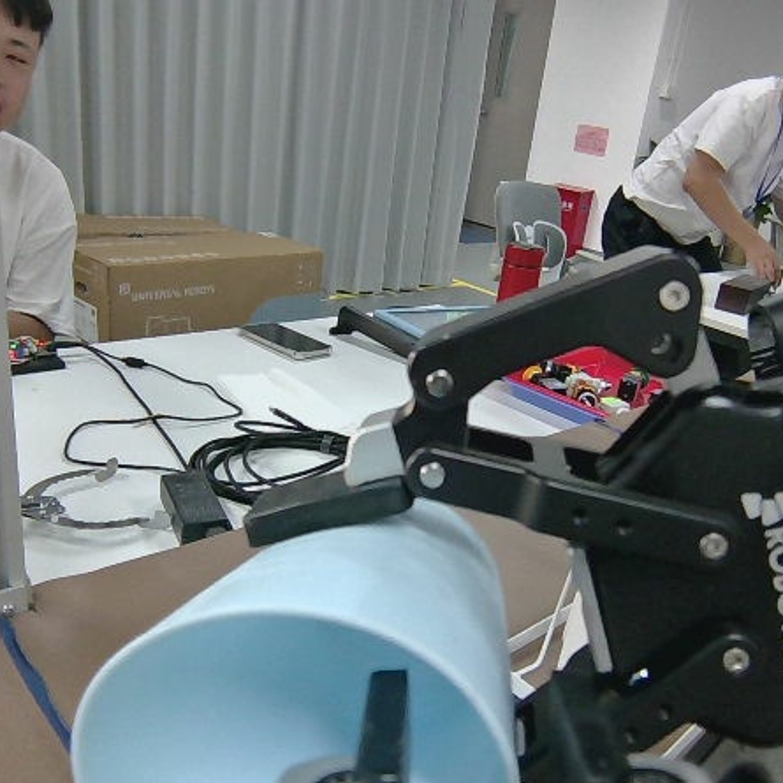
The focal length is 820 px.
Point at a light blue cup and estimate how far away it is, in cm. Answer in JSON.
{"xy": [243, 690], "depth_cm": 16.5}
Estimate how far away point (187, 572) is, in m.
0.628
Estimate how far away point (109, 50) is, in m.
3.278
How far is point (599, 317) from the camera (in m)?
0.159
